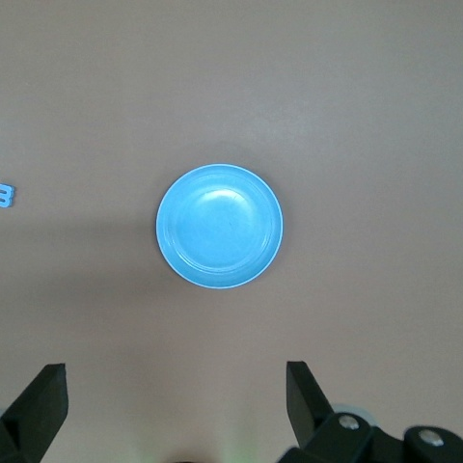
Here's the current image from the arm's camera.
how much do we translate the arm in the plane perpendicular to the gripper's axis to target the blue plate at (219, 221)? right: 4.5 centimetres, up: 2.7 centimetres
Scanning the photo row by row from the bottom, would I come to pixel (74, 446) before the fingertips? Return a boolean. true
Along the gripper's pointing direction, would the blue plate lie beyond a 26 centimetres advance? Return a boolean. true
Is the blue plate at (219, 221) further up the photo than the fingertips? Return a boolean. true
